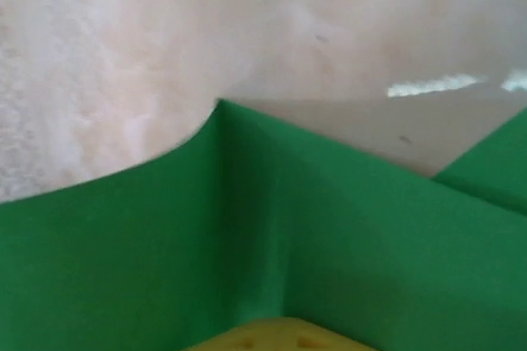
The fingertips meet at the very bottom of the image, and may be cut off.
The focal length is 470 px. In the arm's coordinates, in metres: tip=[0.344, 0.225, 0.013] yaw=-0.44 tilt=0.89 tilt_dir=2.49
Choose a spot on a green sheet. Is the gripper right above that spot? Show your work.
Green sheet: pixel (470, 273)
Where the gripper would land: (297, 331)
Error right in the image ≈ 0.036 m
Error up in the image ≈ 0.030 m
Image right, in the arm's axes = (cos(yaw), sin(yaw)) = (cos(-0.44), sin(-0.44)) = (0.905, -0.426)
Image up, in the arm's axes = (-sin(yaw), cos(yaw)) = (0.426, 0.905)
Move = error right × image right + error up × image up = 0.036 × (0.905, -0.426) + 0.030 × (0.426, 0.905) = (0.045, 0.012) m
Target = tip + move = (0.344, 0.225) + (0.045, 0.012) = (0.389, 0.237) m
Length of the move = √(0.045² + 0.012²) = 0.047 m
Lined up (within 0.02 m)? 0.047 ≥ 0.02, so no
